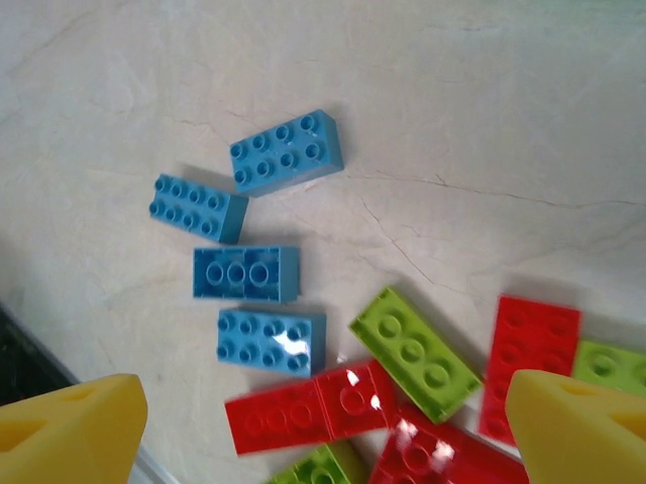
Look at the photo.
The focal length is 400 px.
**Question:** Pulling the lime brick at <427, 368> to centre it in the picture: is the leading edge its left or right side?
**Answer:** left

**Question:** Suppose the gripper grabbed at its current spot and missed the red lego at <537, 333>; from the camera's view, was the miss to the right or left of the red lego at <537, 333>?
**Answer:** left

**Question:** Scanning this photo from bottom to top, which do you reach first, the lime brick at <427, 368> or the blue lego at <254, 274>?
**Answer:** the lime brick

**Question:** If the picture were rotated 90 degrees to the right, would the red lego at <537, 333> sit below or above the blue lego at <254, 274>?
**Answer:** below

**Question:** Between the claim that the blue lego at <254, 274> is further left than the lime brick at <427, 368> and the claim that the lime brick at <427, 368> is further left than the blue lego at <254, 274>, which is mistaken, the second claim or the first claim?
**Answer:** the second claim

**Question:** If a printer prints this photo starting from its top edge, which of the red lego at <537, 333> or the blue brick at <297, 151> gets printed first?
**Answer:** the blue brick

